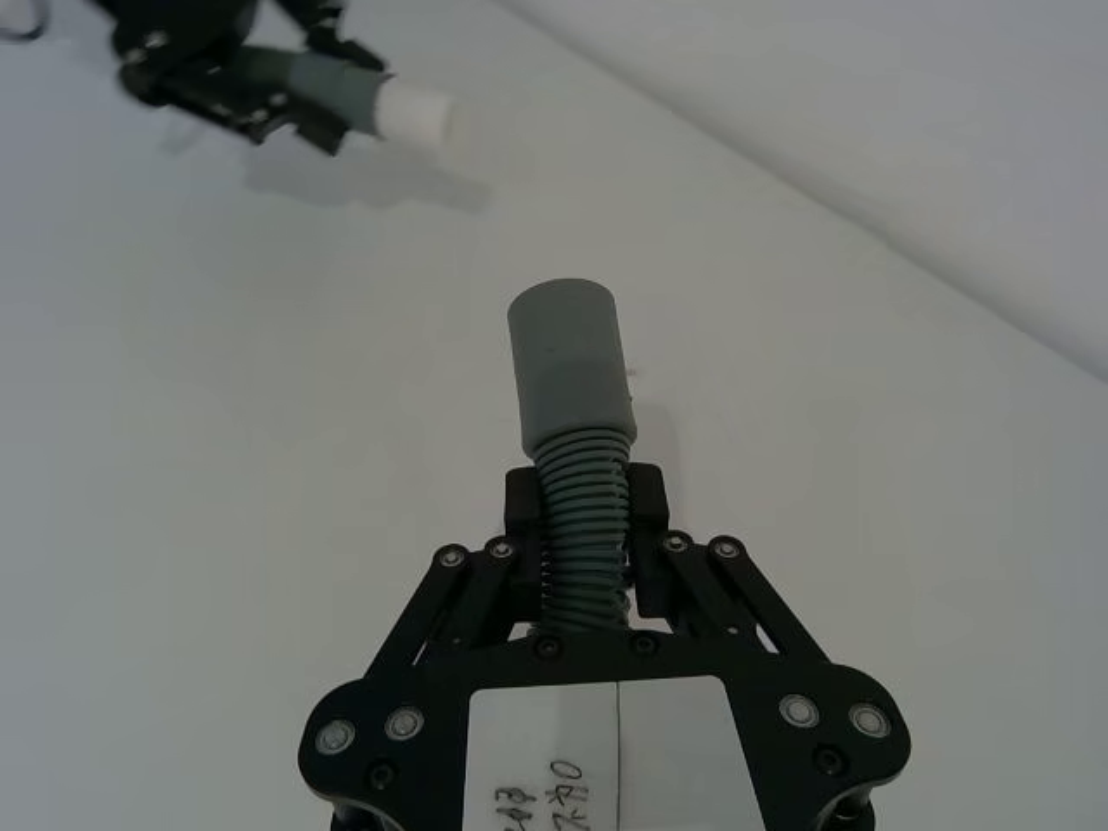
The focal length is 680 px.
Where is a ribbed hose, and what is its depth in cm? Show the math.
Pixel: (582, 463)
Edges: (546, 529), (627, 529)
Apparent span = 627 - 546 = 81 px
Physical span ≈ 1.9 cm
Distance = focal length · physical span / apparent span = 680 · 1.9 / 81 = 16.0 cm
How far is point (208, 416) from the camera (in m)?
0.307
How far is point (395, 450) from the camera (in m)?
0.303
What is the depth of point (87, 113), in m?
0.390
